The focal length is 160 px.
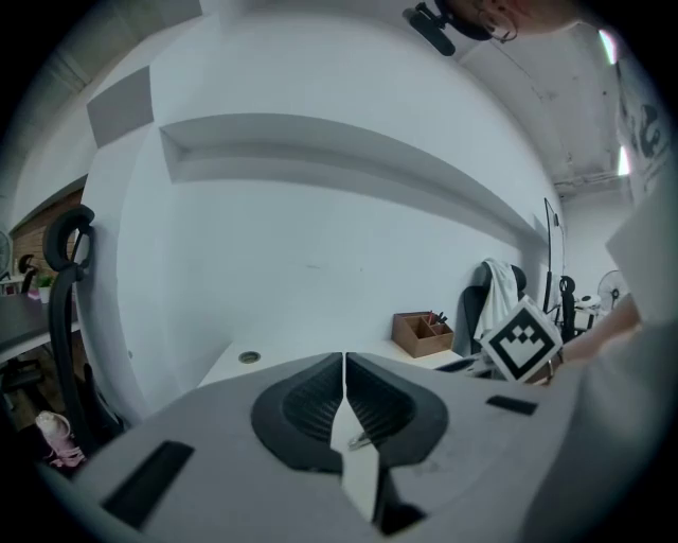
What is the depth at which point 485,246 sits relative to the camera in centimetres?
80.1

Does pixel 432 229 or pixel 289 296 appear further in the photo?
pixel 432 229

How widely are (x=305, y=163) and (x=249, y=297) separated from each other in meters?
0.522

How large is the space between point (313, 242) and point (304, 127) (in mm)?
389

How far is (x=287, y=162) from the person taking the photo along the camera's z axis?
50.7 cm

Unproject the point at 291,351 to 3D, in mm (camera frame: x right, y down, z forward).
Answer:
(-168, 276, 502)

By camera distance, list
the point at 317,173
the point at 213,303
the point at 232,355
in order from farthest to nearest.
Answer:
the point at 317,173
the point at 213,303
the point at 232,355

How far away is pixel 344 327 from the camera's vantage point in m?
0.587

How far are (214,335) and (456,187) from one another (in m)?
1.233

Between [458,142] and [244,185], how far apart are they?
0.895 meters

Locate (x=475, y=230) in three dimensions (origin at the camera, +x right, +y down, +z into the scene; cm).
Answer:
(79.2, -24.0, 76.5)

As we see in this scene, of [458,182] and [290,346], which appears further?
[458,182]

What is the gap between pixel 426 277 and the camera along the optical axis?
67.5cm

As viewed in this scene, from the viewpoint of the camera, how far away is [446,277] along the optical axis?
709mm

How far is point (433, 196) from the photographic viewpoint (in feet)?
2.202

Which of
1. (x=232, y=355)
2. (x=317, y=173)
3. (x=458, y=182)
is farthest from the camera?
(x=458, y=182)

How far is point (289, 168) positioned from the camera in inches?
20.11

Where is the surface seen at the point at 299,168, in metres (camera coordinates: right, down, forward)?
(-0.152, -0.380, 0.519)

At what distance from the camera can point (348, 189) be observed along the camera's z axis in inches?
22.33

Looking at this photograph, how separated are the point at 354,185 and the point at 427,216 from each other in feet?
1.209

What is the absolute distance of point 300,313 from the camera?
543 millimetres

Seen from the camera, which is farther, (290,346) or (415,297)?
(415,297)

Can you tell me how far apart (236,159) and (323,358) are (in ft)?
2.308
